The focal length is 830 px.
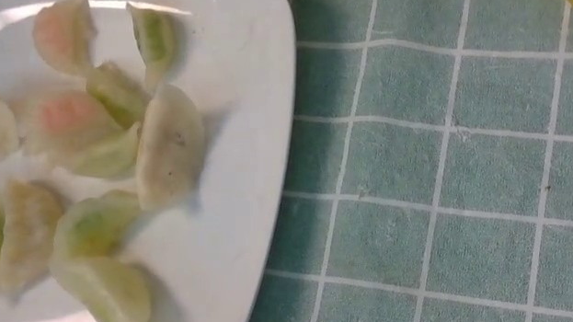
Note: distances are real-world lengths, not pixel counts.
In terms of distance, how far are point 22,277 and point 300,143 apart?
6.22 inches

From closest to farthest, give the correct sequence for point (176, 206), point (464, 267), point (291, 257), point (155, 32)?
1. point (464, 267)
2. point (291, 257)
3. point (176, 206)
4. point (155, 32)

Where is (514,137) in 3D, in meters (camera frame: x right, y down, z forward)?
(0.105, -0.011, 0.380)

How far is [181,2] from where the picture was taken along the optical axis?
456mm

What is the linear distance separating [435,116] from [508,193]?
52 mm

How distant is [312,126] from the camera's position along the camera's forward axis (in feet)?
1.364

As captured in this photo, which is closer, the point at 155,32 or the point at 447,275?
the point at 447,275

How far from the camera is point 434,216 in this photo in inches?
14.96

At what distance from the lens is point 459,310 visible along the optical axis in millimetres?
363

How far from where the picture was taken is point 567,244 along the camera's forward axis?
0.357m

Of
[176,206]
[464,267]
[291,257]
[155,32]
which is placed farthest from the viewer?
[155,32]

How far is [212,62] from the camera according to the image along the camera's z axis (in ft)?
1.455

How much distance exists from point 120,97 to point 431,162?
6.64 inches

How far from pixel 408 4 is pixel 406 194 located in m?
0.100

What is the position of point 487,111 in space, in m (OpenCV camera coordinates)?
(0.094, -0.023, 0.389)

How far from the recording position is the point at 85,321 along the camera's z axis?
0.419 m

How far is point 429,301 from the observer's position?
0.368 meters

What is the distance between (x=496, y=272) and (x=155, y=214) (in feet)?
0.564

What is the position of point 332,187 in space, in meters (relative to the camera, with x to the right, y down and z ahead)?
(0.022, 0.013, 0.401)

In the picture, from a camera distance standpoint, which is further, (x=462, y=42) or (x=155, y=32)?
(x=155, y=32)

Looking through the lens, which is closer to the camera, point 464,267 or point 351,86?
point 464,267

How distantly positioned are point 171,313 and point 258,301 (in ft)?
0.145

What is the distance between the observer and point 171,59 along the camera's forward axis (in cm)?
45.2
